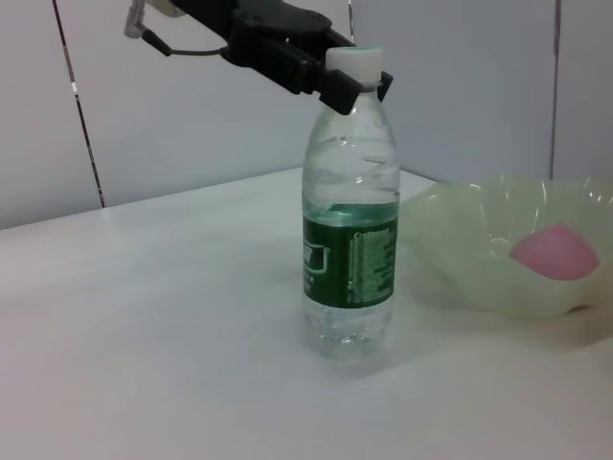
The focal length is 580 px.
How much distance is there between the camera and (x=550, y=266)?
41.9 centimetres

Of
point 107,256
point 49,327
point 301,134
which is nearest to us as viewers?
point 49,327

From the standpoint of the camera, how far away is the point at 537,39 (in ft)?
1.814

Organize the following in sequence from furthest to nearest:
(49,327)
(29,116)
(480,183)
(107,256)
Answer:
1. (29,116)
2. (107,256)
3. (480,183)
4. (49,327)

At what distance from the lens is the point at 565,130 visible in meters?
0.549

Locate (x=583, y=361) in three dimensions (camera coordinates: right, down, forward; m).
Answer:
(0.171, 0.082, 0.371)

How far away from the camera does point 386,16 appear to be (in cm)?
77.9

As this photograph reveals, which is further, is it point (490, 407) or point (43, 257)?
point (43, 257)

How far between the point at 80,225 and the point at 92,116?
14.9cm

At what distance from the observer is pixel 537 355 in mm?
382

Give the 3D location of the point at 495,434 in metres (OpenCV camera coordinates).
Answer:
(0.099, 0.110, 0.316)

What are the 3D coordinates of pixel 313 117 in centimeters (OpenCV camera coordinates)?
(0.1, -17.6, 89.3)

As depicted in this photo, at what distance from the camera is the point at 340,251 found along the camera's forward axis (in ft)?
1.161

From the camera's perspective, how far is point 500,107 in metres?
0.621

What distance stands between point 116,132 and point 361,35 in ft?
1.229

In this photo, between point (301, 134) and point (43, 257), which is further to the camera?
point (301, 134)

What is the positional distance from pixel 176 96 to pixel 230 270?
350 mm

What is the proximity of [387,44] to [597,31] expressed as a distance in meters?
0.341

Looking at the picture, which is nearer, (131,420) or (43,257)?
(131,420)

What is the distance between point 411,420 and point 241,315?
18.2 cm

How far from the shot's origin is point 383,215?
35.1 centimetres

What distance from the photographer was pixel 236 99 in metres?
0.838

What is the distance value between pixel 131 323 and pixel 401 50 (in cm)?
50.0
